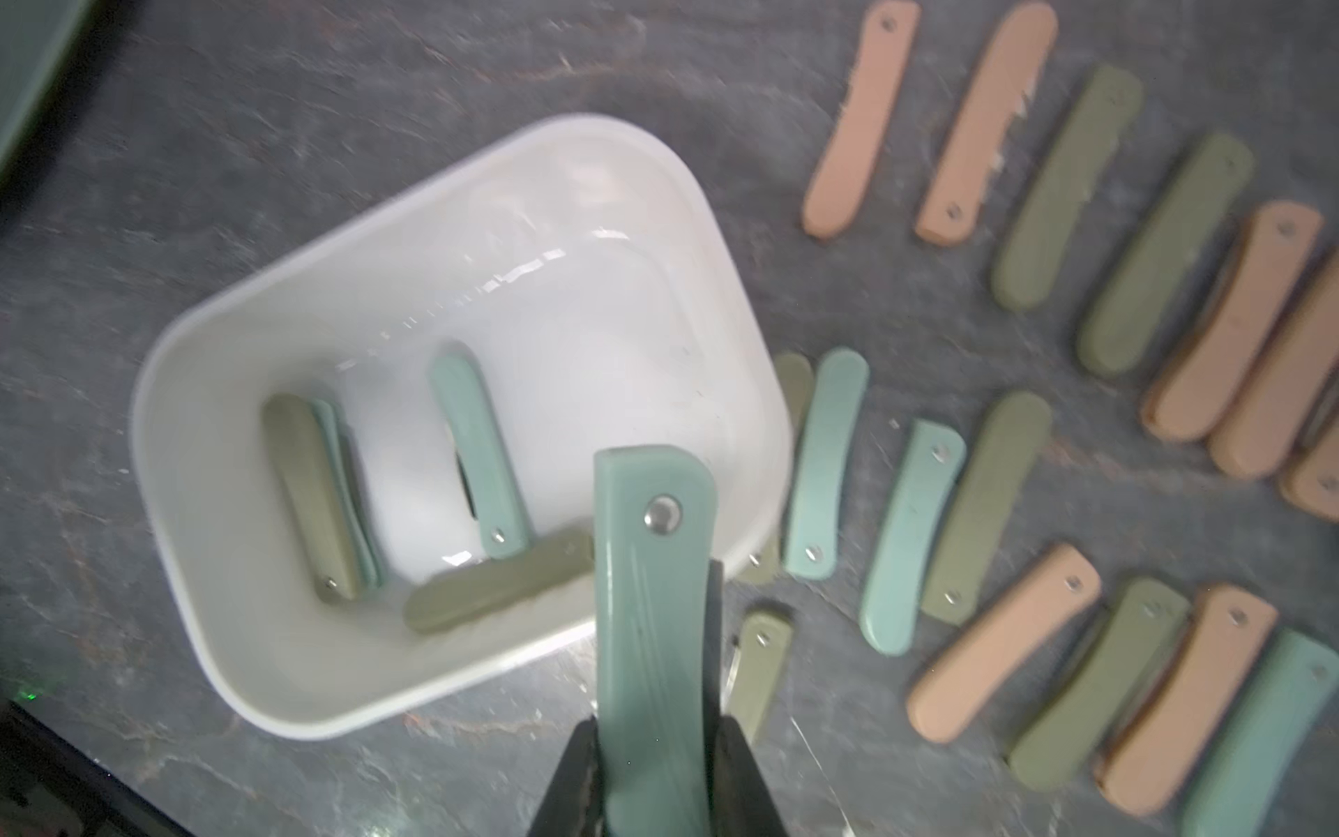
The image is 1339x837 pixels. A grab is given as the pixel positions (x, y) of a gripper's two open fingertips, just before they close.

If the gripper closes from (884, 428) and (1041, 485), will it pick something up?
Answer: Yes

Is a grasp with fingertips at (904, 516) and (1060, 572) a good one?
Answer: No

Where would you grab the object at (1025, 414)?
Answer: [[864, 488], [1015, 550]]

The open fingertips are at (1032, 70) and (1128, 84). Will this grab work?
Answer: No

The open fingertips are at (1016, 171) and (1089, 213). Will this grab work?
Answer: Yes

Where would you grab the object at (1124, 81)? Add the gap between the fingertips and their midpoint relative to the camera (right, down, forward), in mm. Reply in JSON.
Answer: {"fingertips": [[1012, 176], [1091, 214]], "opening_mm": 36, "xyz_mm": [174, -91, 205]}

